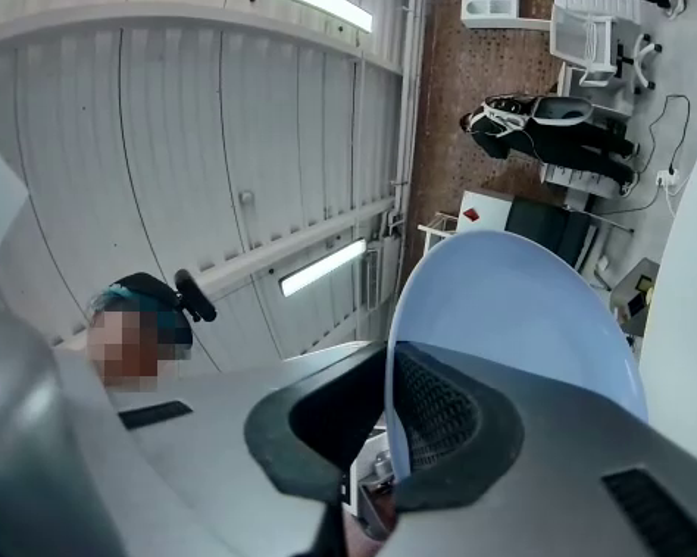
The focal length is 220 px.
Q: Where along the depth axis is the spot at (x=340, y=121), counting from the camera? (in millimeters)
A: 2066 mm
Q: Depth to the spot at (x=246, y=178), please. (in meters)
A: 1.705 m
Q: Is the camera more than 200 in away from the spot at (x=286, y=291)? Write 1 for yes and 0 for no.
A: 0
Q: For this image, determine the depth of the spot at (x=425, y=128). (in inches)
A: 95.4 in
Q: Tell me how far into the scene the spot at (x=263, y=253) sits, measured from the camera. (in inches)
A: 81.5 in
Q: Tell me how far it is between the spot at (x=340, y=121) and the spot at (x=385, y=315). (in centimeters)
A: 377.6 cm
